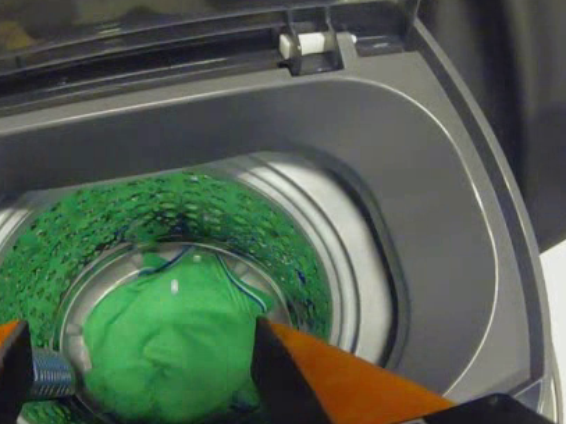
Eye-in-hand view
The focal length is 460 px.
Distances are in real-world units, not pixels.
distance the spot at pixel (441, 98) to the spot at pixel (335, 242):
11.5 cm
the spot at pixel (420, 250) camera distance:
24.0 cm
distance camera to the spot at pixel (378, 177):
25.6 cm
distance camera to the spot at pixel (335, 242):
28.0 cm
